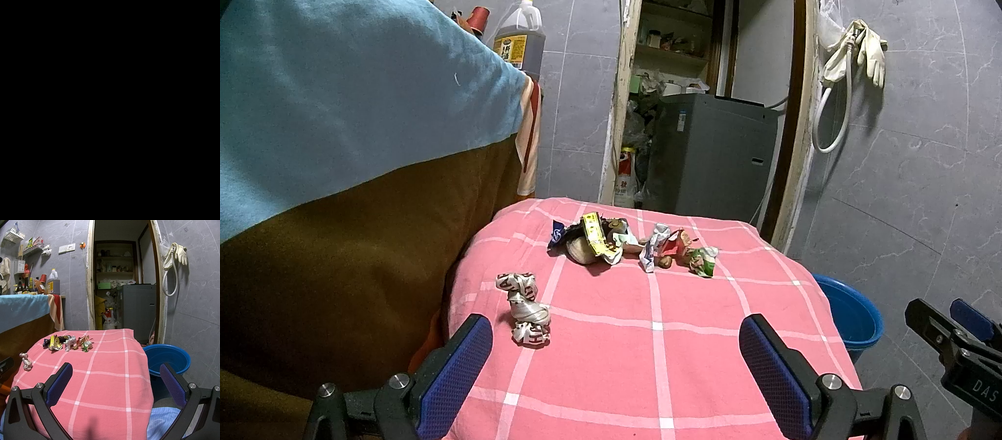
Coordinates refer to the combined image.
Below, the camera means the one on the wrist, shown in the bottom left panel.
<question>distance camera the hanging gloves located at (178, 254)</question>
<answer>53.3 cm</answer>
<question>depth of point (152, 343)</question>
<answer>132.9 cm</answer>
<question>What's the depth to point (56, 344)?</question>
<answer>38.6 cm</answer>
<question>what depth is point (188, 385) at</question>
<answer>5.6 cm</answer>
<question>Is point (190, 273) further away from the camera than point (182, 333)?</question>
<answer>no</answer>
<question>Give me the range from the camera to point (132, 390).</question>
<answer>21.0 cm</answer>
